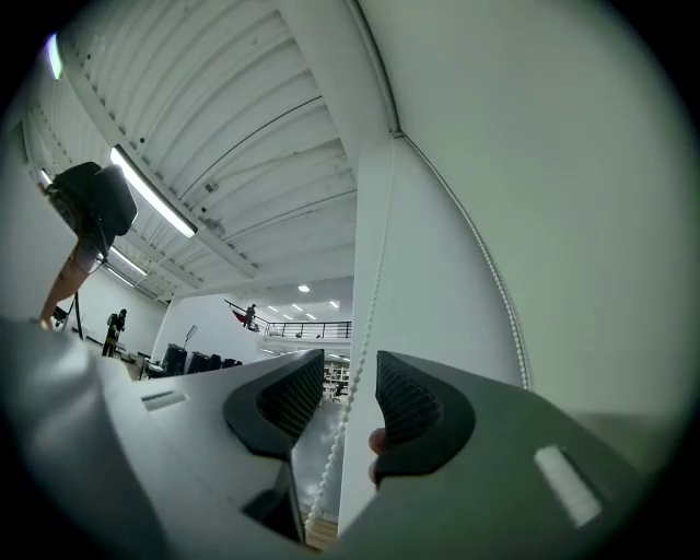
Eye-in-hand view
Input: What's the camera depth reading for the surface at x=234, y=252?
Output: 1.88 metres
Input: depth of the surface at x=263, y=164
Output: 1.03 metres
Input: Give me the range from the camera to the surface at x=230, y=194.
Output: 1.23 metres
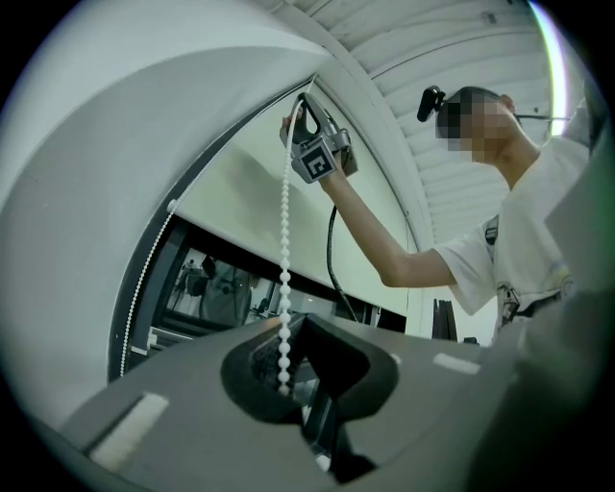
Input: What's the camera depth reading for the surface at x=257, y=215?
Output: 0.27 metres
Input: depth of the surface at x=423, y=268
Output: 0.25 metres
Input: Give me the range from the camera to the surface at x=389, y=173.
Output: 1.12 metres
